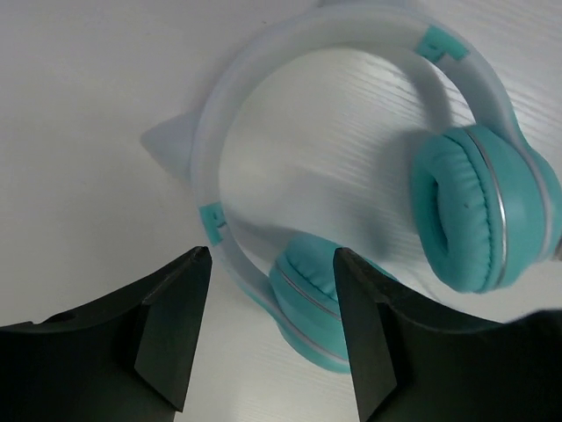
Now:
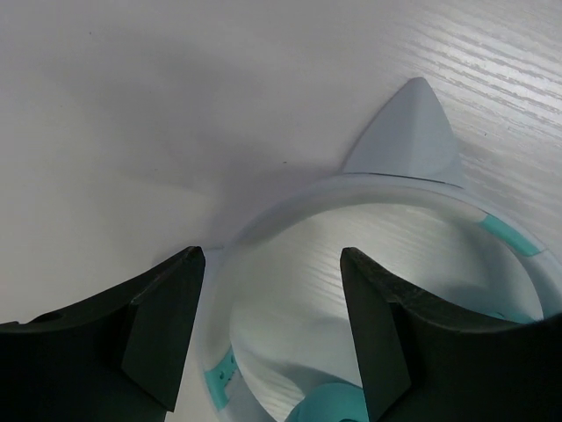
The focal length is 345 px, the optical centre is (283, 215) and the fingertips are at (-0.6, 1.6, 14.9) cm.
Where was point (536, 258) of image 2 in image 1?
[466, 57]
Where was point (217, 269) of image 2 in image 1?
[199, 131]
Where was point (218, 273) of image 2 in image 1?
[202, 135]
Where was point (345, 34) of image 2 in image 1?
out of view
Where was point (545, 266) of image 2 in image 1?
[474, 61]
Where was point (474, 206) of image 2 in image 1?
[419, 19]
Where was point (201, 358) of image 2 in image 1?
[196, 196]
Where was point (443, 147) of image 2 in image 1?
out of view
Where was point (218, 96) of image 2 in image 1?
out of view
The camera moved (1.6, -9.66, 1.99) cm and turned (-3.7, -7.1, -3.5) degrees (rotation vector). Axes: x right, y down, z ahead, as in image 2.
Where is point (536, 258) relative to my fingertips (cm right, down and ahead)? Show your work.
Same point in image 1: (466, 57)
Lens distortion: small
Without the rotation = (466, 57) rotated by (3.7, 7.1, 3.5) degrees = (544, 29)
Shift in y = 29 - 258 = -229 px
Pixels from centre = 29 - 215 = -186 px
Depth = (focal length * move down - pixels from centre * move ahead) / shift = (345 * (-9.66) - (-186) * 1.99) / (-229) = (-3332.7 - (-370.14)) / (-229) = -2962.56 / (-229) = 12.9 cm
Right of the camera = (x - centre x) * depth / focal length = (536 - 283) * 12.9 / 345 = 9.5 cm
Down from the camera = (y - centre y) * depth / focal length = (258 - 215) * 12.9 / 345 = 1.6 cm
From the fingertips = (right, down, depth) - fingertips = (9.5, 1.6, 12.9) - (-0.6, 1.6, 14.9) = (10.1, 0.0, -2.0) cm
Would closing now pinch that exact spot? no
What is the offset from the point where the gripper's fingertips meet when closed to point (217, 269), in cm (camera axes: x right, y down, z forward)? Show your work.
Same point in image 1: (199, 131)
Lens distortion: small
Without the rotation = (199, 131) rotated by (3.7, 7.1, 3.5) degrees = (248, 105)
Shift in y = 105 - 269 = -164 px
Pixels from centre = 105 - 215 = -110 px
Depth = (focal length * move down - pixels from centre * move ahead) / shift = (345 * (-9.66) - (-110) * 1.99) / (-164) = (-3332.7 - (-218.9)) / (-164) = -3113.8 / (-164) = 19.0 cm
Right of the camera = (x - centre x) * depth / focal length = (217 - 283) * 19.0 / 345 = -3.6 cm
Down from the camera = (y - centre y) * depth / focal length = (269 - 215) * 19.0 / 345 = 3.0 cm
From the fingertips = (right, down, depth) - fingertips = (-3.6, 3.0, 19.0) - (-0.6, 1.6, 14.9) = (-3.0, 1.4, 4.1) cm
Would closing now pinch that exact spot? no
